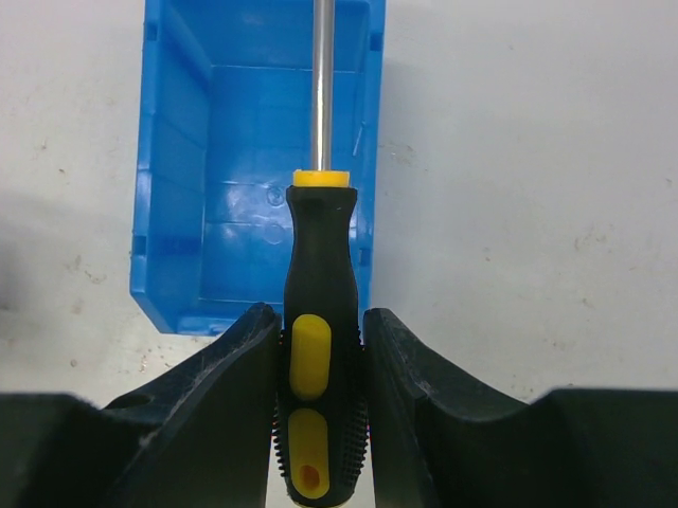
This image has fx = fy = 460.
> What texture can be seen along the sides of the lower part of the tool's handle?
It has rows of small raised bumps or ridges along its sides.
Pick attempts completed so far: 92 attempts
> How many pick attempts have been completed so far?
So far, 92 pick attempts have been completed.
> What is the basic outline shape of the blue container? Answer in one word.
Rectangular
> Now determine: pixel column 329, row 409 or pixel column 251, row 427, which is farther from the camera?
pixel column 329, row 409
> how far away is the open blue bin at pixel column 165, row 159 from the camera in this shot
around 30.8 cm
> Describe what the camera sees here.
A gripper with two dark jaws is holding a screwdriver by its black and yellow handle. The metal shaft points toward the top of the view, over an empty blue plastic bin. Everything is above a whitish surface with small marks and specks on it.
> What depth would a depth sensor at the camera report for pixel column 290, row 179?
around 39.5 cm
